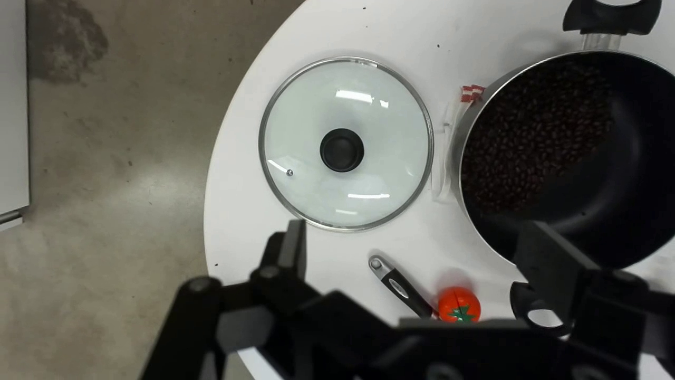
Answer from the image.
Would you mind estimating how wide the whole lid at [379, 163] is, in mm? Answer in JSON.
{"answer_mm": 250}
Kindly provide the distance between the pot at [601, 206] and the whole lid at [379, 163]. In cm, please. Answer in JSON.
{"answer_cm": 28.6}
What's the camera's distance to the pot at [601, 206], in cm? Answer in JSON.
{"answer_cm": 48.9}
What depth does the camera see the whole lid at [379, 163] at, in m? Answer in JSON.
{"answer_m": 0.552}
